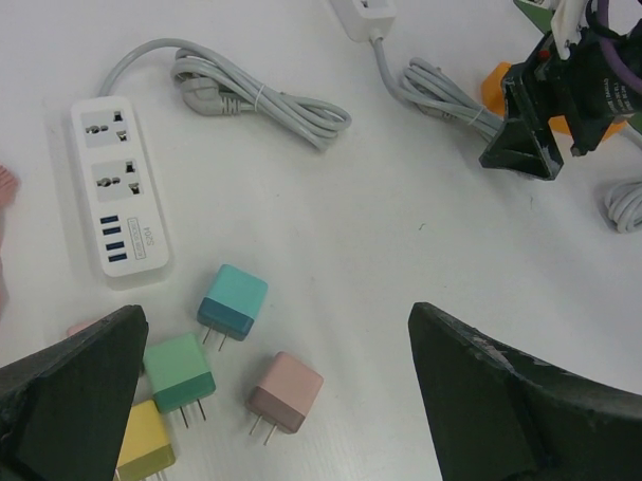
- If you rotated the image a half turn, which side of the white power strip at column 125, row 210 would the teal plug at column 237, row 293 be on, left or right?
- left
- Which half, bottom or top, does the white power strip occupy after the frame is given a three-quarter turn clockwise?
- bottom
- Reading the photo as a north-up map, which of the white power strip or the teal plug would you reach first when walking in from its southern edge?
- the teal plug
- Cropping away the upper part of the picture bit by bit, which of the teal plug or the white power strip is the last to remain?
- the teal plug
